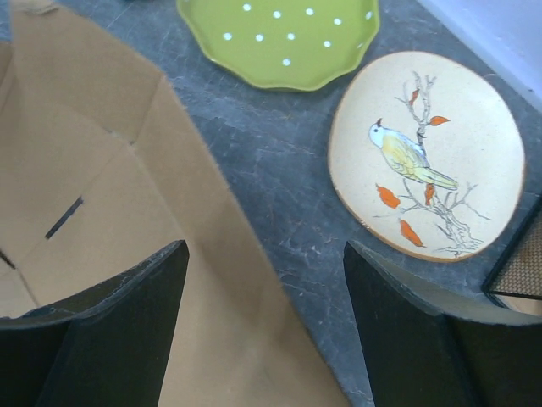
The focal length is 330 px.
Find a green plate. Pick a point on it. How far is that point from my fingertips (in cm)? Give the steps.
Where the fingertips would meet: at (265, 250), depth ≈ 14.9 cm
Green plate: at (290, 44), depth ≈ 32.0 cm
Ahead = object depth - fingertip depth = 32.0 - 14.9 = 17.1 cm
Right of the fingertips ≈ 2.3 cm
Down from the fingertips ≈ -17.5 cm
Distance = √(ahead² + right² + down²) = √(17.1² + 2.3² + (-17.5)²) = 24.6 cm
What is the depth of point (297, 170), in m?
0.312
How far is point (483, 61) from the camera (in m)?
0.368
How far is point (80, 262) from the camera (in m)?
0.248
